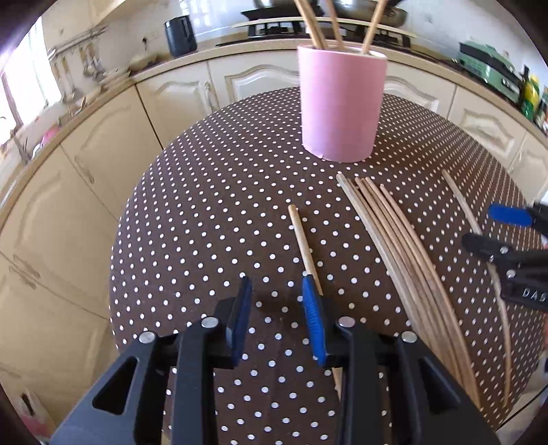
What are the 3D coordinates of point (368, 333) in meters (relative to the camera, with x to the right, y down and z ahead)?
(0.036, 0.040, 0.069)

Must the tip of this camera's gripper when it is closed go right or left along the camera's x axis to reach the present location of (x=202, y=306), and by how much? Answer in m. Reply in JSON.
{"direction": "left", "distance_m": 0.050}

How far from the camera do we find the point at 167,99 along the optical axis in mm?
681

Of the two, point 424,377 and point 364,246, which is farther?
point 364,246

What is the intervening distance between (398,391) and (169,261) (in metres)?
0.166

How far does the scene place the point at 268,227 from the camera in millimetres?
161

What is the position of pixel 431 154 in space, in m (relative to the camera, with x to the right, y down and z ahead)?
(0.199, -0.096, 0.204)

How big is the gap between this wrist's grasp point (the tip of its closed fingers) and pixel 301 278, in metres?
0.018

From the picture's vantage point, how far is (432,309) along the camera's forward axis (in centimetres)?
10.8

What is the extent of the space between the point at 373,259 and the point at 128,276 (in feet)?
0.644

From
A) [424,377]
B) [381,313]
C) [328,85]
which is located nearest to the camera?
[424,377]

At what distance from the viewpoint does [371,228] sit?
148 millimetres

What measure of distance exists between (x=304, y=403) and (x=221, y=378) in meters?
0.052

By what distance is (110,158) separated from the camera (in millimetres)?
634

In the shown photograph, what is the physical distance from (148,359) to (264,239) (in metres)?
0.116

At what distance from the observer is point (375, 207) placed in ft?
0.520

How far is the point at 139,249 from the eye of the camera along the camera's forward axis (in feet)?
0.527

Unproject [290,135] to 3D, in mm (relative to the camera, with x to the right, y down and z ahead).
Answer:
(18, -112, 236)

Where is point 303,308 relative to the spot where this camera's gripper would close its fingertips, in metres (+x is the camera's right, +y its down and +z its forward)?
(0.017, 0.015, -0.007)

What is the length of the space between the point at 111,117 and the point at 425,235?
1.010 metres

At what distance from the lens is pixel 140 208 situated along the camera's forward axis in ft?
0.621

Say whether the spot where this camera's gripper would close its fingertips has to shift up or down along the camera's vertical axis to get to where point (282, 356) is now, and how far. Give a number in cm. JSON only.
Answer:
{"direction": "down", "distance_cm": 4.0}

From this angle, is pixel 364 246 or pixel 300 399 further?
pixel 364 246

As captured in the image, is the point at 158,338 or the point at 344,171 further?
the point at 344,171

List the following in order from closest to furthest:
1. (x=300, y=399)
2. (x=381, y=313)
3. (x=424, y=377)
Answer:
1. (x=424, y=377)
2. (x=300, y=399)
3. (x=381, y=313)

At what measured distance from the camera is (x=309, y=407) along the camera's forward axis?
88mm

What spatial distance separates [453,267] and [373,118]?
0.495 feet
